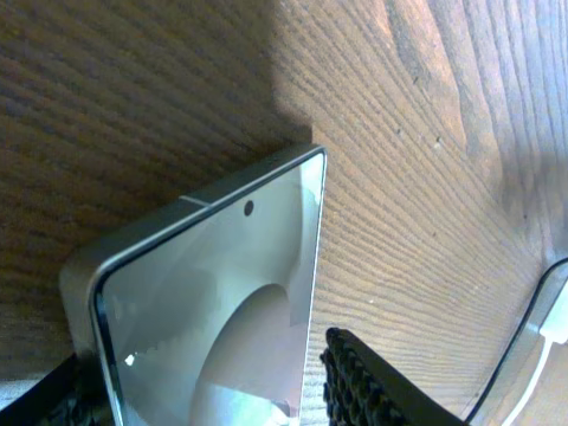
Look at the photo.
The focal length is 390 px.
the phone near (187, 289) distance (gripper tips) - 0.023 m
